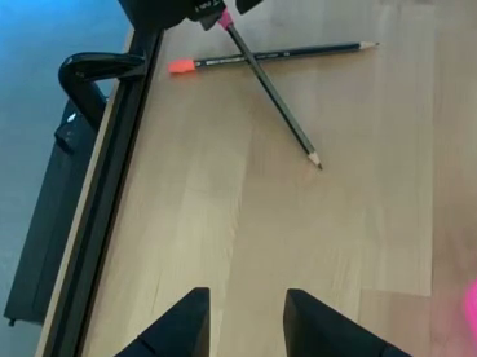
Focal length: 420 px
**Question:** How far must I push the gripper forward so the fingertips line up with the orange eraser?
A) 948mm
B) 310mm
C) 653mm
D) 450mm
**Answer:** B) 310mm

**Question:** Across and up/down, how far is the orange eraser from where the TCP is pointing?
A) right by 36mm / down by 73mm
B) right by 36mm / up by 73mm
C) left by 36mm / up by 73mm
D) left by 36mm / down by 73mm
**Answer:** C) left by 36mm / up by 73mm

